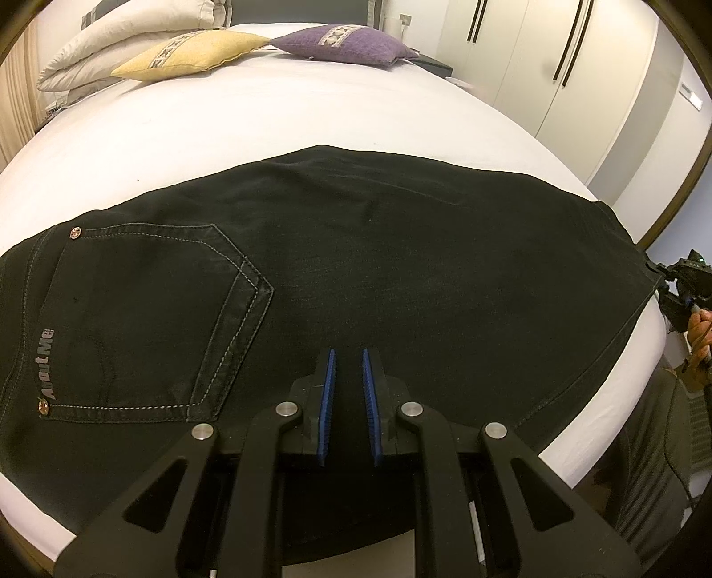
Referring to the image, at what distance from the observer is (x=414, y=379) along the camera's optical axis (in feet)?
0.42

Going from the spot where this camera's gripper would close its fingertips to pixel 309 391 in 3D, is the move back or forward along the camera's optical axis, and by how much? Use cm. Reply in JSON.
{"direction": "back", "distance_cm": 4.3}

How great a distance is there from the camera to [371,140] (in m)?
0.29

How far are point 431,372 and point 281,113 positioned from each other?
0.38 m

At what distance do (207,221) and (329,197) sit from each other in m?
0.09

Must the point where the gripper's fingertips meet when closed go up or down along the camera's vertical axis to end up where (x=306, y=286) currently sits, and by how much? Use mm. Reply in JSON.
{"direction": "up", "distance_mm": 37}

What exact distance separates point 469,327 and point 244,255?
13.8 centimetres

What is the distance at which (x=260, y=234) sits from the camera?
165 millimetres

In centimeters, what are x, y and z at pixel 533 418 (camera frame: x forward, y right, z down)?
(11.8, 10.3, 7.3)

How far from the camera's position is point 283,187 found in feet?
0.64

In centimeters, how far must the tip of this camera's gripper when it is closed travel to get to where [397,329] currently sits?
2.9

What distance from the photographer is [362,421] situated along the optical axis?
11.2cm

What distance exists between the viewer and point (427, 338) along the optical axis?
0.458ft

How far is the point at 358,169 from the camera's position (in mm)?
222

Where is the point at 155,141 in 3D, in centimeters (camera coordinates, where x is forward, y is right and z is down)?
(25.2, -26.4, -20.1)

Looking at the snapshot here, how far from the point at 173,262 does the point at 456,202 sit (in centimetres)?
22.6

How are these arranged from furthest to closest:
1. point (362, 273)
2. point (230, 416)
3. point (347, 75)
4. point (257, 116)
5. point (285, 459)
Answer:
point (347, 75), point (257, 116), point (362, 273), point (230, 416), point (285, 459)

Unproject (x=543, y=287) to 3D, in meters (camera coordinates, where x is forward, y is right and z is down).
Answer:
(0.175, 0.148, -0.003)

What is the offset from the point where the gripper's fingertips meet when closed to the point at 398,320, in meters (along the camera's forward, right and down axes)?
(0.012, 0.025, -0.019)

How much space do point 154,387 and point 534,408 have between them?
20.6 centimetres

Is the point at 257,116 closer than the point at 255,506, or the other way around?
the point at 255,506

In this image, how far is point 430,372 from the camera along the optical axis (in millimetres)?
130

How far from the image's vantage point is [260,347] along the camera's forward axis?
127 mm

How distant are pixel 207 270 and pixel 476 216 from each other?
0.21 m

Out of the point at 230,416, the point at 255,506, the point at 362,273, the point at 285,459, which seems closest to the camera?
the point at 255,506

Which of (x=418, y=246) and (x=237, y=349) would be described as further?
(x=418, y=246)

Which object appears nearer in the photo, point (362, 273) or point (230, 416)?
point (230, 416)
